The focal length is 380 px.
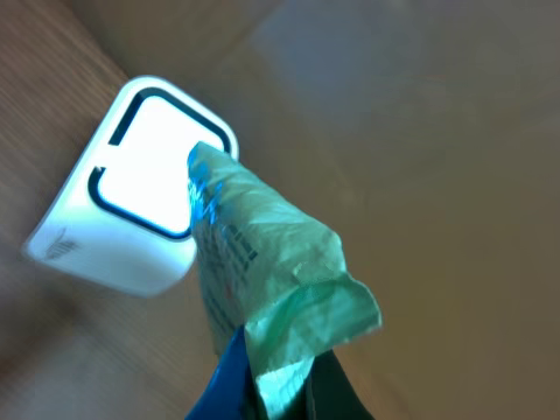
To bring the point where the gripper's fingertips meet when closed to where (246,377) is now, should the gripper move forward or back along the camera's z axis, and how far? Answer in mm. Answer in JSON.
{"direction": "back", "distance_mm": 26}

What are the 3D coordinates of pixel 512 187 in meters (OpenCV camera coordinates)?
(0.157, -0.015, 0.249)

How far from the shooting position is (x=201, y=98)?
0.33 metres

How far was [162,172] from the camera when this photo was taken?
9.68 inches

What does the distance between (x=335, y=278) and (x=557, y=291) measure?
11.35 inches

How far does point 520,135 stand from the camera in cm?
22.8

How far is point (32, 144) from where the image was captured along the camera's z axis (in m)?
0.27

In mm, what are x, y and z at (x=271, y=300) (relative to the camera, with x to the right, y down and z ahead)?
(-2, 18, 75)

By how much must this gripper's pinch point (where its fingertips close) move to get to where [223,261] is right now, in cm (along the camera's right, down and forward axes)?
(-1.8, -2.1, 0.5)

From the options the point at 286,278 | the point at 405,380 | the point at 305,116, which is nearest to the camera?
the point at 286,278

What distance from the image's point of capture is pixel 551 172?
0.23 meters

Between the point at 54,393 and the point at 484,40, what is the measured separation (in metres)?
0.33

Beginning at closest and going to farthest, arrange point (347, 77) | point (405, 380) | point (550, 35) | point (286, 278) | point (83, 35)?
point (286, 278) < point (550, 35) < point (347, 77) < point (83, 35) < point (405, 380)

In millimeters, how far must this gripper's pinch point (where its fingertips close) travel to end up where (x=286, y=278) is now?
28

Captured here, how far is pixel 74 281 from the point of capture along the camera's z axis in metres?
0.26

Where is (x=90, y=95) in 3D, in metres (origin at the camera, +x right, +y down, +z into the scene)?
(-0.156, -0.095, 0.315)

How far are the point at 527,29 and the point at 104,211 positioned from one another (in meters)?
0.26

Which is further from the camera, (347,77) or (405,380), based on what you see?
(405,380)

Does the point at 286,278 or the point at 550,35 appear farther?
the point at 550,35

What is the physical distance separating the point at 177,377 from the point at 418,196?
227 mm

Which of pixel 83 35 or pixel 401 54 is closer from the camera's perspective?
pixel 401 54

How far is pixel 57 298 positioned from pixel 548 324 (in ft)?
1.21

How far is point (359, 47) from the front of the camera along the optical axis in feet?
0.80

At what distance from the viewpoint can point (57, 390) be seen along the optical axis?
235 millimetres

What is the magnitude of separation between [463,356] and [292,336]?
363 millimetres

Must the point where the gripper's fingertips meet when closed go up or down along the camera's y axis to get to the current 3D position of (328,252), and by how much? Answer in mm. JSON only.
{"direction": "up", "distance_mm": 26}

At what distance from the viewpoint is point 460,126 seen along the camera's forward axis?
0.24 m
